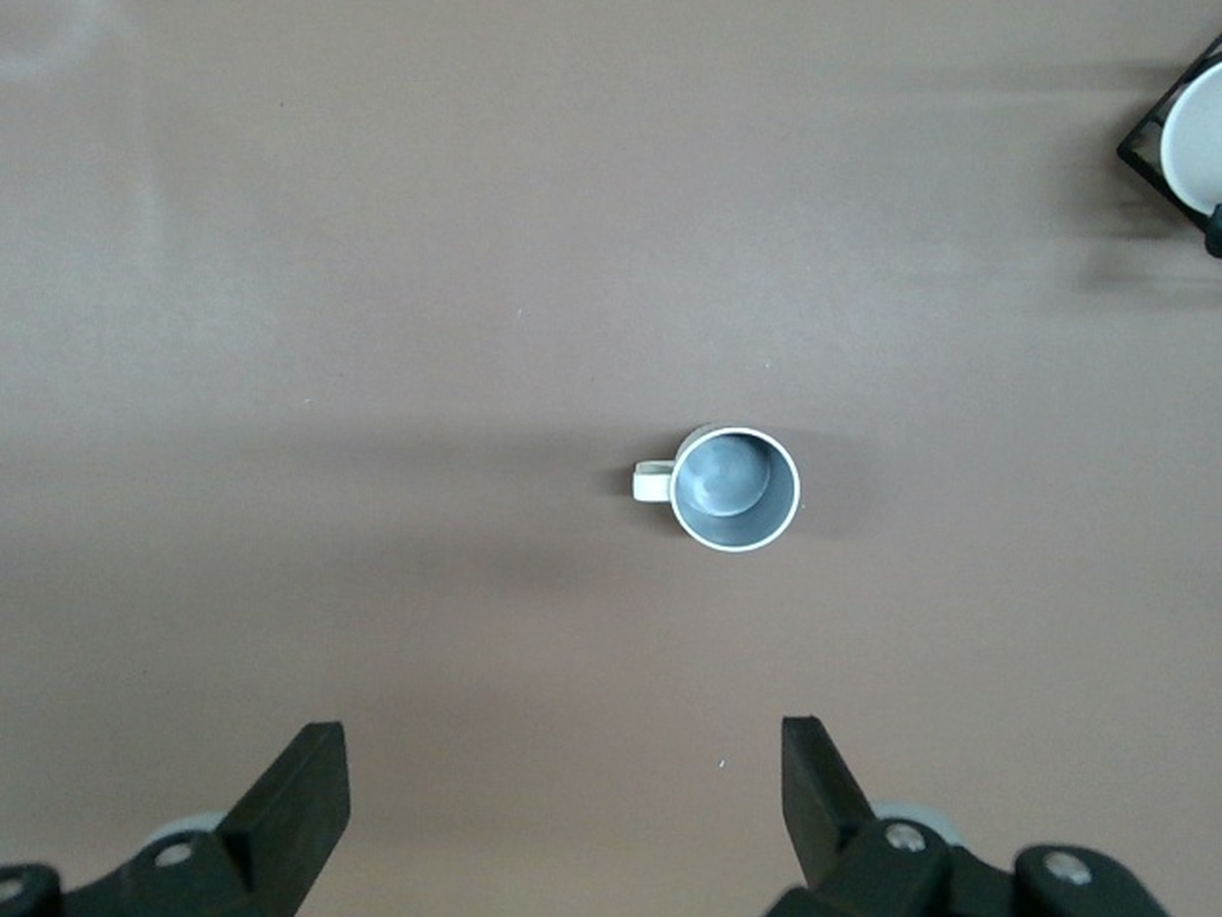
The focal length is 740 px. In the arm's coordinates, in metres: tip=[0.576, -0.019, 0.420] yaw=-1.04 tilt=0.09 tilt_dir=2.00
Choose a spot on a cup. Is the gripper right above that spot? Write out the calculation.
Cup: pixel (732, 488)
Where the gripper would land: (638, 494)
Offset right in the picture ≈ 0.070 m
Offset up in the picture ≈ -0.006 m
Picture right, in the arm's axes = (cos(yaw), sin(yaw)) = (cos(-1.04), sin(-1.04)) = (0.506, -0.862)
Picture up, in the arm's axes = (-sin(yaw), cos(yaw)) = (0.862, 0.506)
Move = offset right · picture right + offset up · picture up = 0.070 · (0.506, -0.862) + (-0.006) · (0.862, 0.506) = (0.030, -0.063) m
New position = tip + move = (0.576, -0.019) + (0.030, -0.063) = (0.606, -0.082) m
Distance to move = √(0.030² + (-0.063)²) = 0.070 m
Lined up (within 0.02 m)? 0.070 ≥ 0.02, so no
